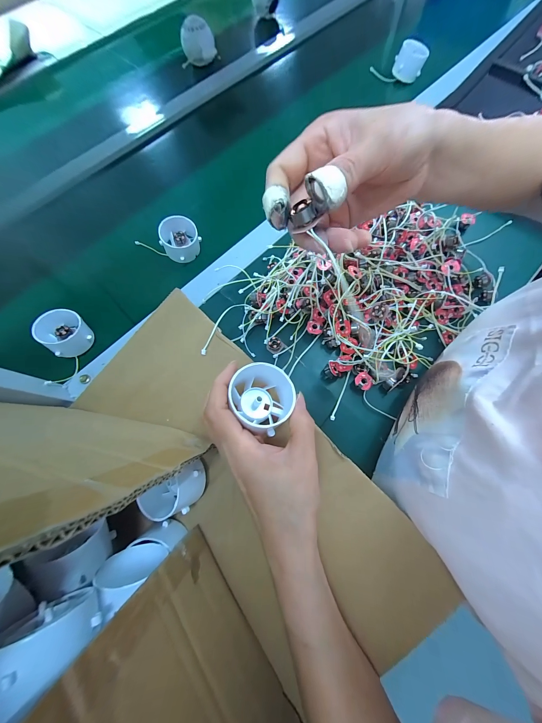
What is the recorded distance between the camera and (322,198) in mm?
131

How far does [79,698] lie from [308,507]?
0.123 metres

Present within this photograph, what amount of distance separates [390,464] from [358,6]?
1.031m

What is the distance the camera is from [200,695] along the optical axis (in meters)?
0.143

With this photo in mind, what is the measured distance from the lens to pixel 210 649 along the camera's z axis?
0.171 m

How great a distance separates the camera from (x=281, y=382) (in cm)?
20.7

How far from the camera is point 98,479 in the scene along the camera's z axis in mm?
111

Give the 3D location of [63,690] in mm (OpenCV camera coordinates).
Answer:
(-78, 123, 94)

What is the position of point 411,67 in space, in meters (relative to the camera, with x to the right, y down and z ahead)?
(0.264, -0.549, 0.467)

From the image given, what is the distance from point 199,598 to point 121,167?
62.2cm

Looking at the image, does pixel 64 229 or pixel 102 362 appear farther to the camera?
pixel 64 229

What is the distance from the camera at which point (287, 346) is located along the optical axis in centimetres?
31.6

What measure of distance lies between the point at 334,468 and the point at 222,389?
0.374 ft

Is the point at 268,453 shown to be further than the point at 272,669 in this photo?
No

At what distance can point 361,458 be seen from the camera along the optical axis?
275 mm

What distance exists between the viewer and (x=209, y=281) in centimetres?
34.4

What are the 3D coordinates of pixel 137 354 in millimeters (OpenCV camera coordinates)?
(-144, -7, 271)

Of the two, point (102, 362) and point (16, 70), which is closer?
point (102, 362)

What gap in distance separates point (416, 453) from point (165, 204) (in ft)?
1.711

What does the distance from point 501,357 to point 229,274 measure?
303 millimetres

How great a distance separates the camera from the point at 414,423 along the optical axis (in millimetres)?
218

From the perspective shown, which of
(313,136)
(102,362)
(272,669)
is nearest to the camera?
(313,136)

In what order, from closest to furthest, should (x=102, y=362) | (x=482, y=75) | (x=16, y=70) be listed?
(x=102, y=362), (x=482, y=75), (x=16, y=70)
